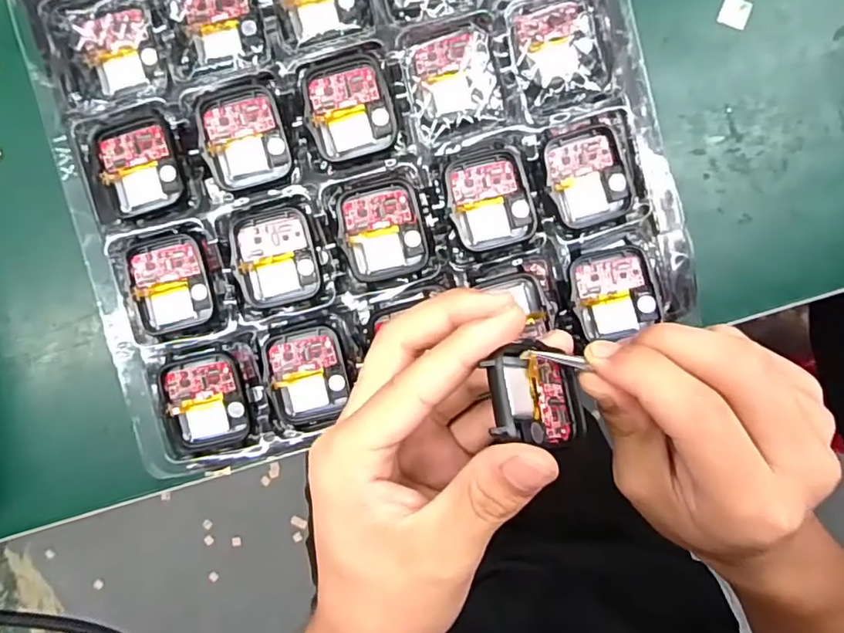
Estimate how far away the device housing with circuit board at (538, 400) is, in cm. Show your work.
Edge pixels: (533, 338), (533, 445)
Physical size ≈ 3.8 cm
Apparent size = 445 - 338 = 107 px
Focal length ≈ 580 px
Depth = focal length · physical size / apparent size = 580 · 3.8 / 107 = 20.6 cm
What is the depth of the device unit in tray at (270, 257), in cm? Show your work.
Edge pixels: (263, 214), (287, 304)
Physical size ≈ 4.3 cm
Apparent size = √((287 - 263)² + (304 - 214)²) = 93 px
Depth = focal length · physical size / apparent size = 580 · 4.3 / 93 = 26.8 cm
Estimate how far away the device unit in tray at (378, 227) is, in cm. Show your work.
Edge pixels: (369, 190), (389, 278)
Physical size ≈ 4.1 cm
Apparent size = √((389 - 369)² + (278 - 190)²) = 90 px
Depth = focal length · physical size / apparent size = 580 · 4.1 / 90 = 26.4 cm
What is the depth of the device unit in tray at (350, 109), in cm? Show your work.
Edge pixels: (337, 63), (364, 155)
Physical size ≈ 4.4 cm
Apparent size = √((364 - 337)² + (155 - 63)²) = 96 px
Depth = focal length · physical size / apparent size = 580 · 4.4 / 96 = 26.6 cm
